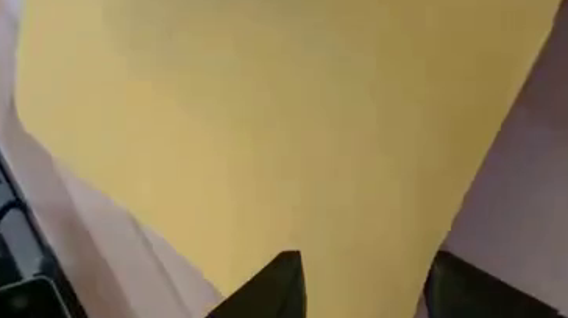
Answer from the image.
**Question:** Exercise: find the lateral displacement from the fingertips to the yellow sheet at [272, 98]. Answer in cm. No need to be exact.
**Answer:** 3 centimetres left

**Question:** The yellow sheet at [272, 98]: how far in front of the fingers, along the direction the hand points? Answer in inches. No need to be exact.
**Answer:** 4 inches

